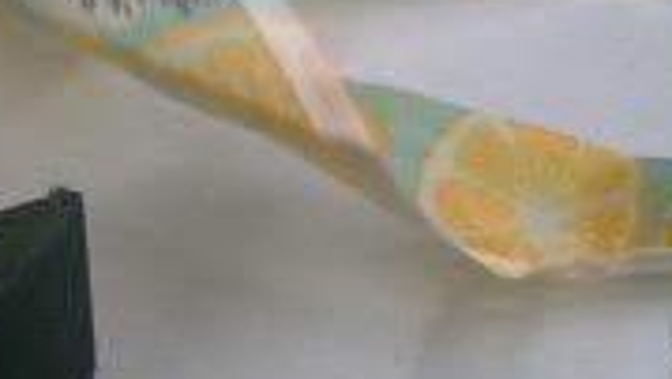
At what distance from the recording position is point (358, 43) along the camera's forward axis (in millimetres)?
222

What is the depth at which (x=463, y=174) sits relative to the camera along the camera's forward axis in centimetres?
17.7

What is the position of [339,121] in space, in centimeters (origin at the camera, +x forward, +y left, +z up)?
(15.6, -0.1, 1.3)

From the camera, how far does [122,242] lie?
173 millimetres

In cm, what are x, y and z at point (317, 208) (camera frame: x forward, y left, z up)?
(18.6, 0.4, -0.4)

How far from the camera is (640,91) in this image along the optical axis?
226 millimetres

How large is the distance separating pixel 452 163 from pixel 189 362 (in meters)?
0.07

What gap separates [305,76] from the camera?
0.516 ft

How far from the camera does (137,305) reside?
0.536ft

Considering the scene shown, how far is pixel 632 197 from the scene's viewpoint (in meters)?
0.18

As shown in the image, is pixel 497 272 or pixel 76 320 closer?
pixel 76 320

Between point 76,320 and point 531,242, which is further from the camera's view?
point 531,242

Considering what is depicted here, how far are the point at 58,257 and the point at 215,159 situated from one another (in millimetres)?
106

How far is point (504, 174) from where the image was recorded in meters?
0.18

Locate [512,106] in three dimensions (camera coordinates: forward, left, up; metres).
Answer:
(0.215, -0.046, 0.022)

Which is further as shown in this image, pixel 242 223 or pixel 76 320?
pixel 242 223

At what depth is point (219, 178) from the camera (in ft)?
0.61

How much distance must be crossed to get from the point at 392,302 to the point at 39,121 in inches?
3.65

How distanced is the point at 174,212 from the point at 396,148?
5.0cm

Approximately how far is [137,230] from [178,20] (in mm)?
46

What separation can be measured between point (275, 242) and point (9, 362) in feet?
0.34
